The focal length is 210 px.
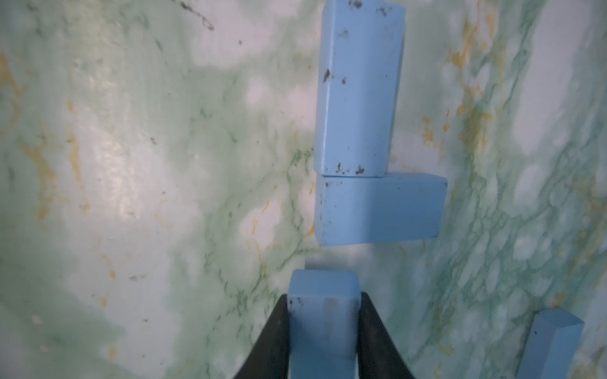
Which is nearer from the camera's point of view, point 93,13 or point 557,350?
point 93,13

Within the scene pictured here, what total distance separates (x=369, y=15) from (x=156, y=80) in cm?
8.1

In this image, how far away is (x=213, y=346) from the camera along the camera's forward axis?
0.106 meters

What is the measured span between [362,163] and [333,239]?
1.30 inches

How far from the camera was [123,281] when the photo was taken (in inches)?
3.54

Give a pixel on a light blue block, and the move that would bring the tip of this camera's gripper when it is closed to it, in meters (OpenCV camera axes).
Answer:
[323,327], offset (0.003, 0.002, -0.011)

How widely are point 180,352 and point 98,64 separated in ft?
0.389

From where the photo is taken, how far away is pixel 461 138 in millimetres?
116

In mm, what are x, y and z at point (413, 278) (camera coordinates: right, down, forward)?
(60, 53, 129)

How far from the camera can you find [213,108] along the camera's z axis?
0.084 metres

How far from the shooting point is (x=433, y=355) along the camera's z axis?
149 mm

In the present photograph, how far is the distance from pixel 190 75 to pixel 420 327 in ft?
0.594

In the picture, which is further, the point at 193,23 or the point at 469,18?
the point at 469,18

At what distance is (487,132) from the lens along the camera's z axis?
0.391 feet

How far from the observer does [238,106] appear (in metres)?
0.086

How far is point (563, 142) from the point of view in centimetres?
13.6

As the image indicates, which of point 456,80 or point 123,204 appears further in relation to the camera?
point 456,80

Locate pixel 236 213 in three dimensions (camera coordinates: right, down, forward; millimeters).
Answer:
(-36, 12, 95)
